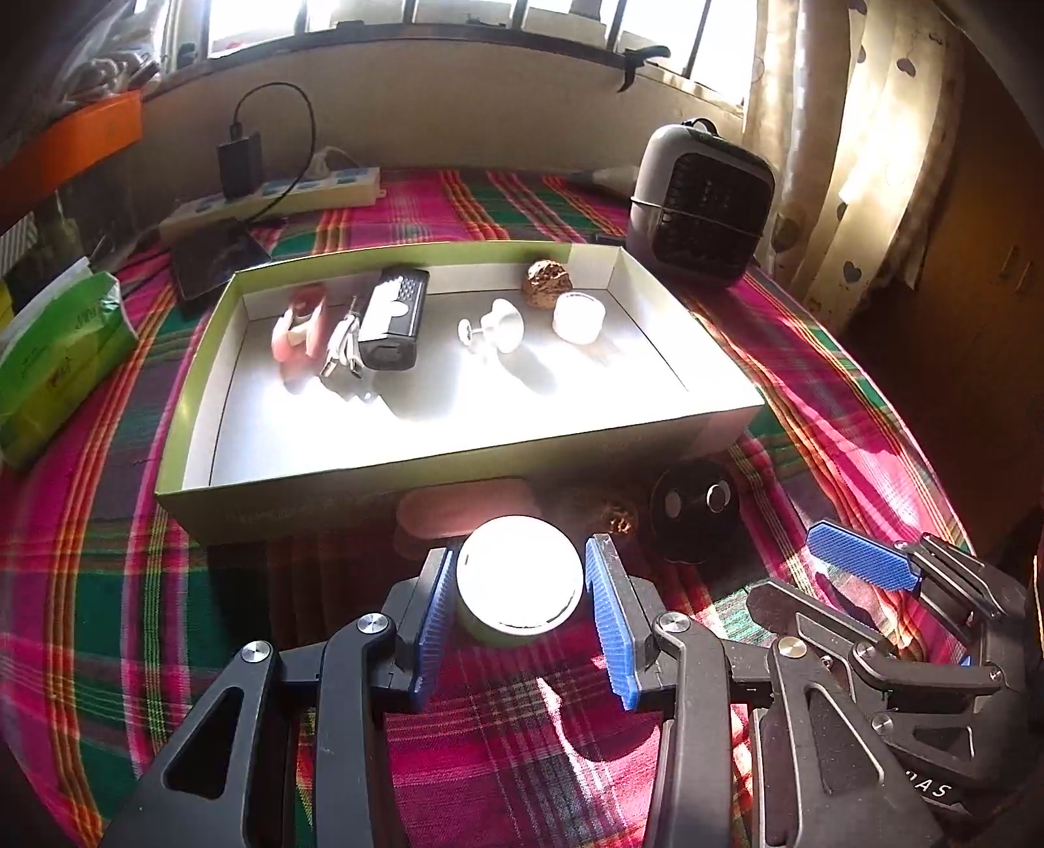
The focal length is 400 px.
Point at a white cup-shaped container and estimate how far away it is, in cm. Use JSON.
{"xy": [578, 318], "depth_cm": 21.0}
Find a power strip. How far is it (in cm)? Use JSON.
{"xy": [316, 196], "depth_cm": 29.8}
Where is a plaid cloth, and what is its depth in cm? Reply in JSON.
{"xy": [816, 392], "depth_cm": 24.7}
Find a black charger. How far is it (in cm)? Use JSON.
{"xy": [239, 164], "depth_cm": 25.1}
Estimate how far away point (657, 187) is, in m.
0.24
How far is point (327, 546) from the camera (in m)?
0.13
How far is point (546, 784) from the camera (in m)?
0.09
